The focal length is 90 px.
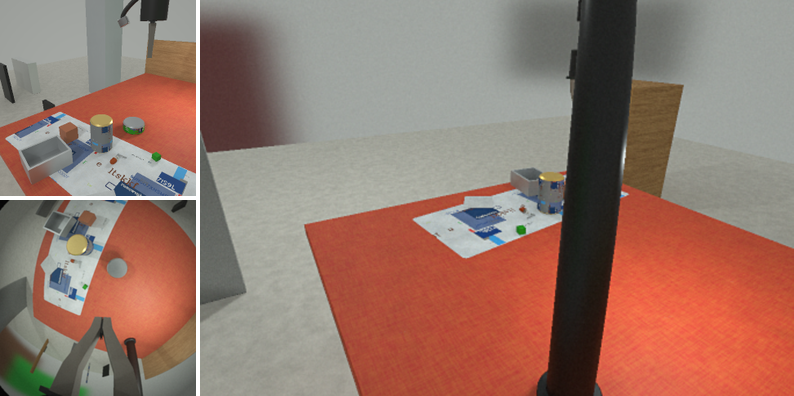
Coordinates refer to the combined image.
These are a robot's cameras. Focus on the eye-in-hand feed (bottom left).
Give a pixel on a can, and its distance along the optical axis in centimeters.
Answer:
(79,245), 23.5 centimeters

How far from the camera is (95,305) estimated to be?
1.494ft

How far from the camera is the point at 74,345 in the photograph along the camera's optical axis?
1.899 m

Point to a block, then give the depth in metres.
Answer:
(87, 218), 0.233 metres

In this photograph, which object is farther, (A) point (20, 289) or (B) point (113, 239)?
(A) point (20, 289)

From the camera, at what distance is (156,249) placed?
0.280 m

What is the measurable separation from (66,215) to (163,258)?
1.535 feet

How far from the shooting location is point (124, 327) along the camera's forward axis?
50.3 cm

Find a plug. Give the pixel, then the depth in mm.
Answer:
[73,261], 355 mm

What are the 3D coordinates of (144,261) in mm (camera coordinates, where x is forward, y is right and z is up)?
(318, 200, 160)

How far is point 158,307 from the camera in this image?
406 millimetres

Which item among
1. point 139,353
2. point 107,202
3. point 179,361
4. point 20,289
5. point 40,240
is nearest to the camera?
point 107,202

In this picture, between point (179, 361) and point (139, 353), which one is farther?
point (139, 353)

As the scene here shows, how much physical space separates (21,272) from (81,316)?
6.136ft

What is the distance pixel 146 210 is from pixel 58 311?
0.734 metres

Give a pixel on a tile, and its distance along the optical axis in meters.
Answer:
[48,266], 0.390 meters

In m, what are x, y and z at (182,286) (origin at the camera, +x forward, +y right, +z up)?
(0.322, 0.475, 0.064)

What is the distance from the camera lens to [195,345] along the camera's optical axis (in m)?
0.253

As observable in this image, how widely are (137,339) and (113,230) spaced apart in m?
0.682

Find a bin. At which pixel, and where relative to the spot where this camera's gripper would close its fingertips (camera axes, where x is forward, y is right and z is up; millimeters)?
[59, 223], offset (168, -207, 382)

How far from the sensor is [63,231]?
26.6 cm

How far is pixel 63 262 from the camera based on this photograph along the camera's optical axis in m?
0.375
